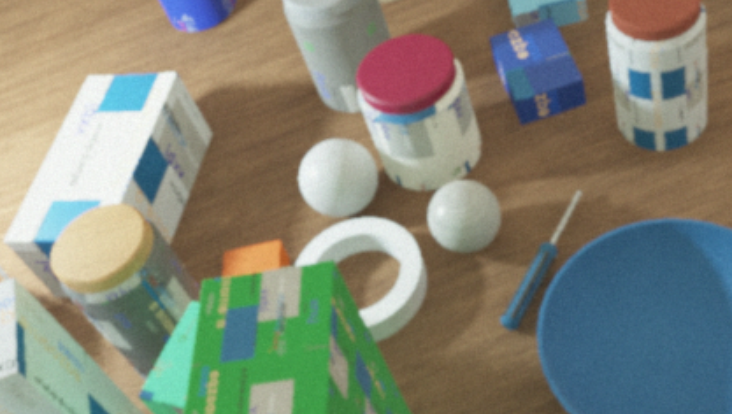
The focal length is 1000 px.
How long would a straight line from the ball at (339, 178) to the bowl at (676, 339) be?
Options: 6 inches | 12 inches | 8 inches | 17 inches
12 inches
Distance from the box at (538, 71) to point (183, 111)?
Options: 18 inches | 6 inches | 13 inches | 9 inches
13 inches
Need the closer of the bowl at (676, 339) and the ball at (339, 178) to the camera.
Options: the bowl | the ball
the bowl
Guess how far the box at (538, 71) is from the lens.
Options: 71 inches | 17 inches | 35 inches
35 inches
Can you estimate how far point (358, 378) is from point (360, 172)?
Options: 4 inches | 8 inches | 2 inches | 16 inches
16 inches
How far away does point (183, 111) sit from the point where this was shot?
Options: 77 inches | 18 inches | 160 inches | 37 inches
37 inches
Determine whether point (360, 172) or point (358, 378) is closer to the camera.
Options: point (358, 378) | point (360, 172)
point (358, 378)
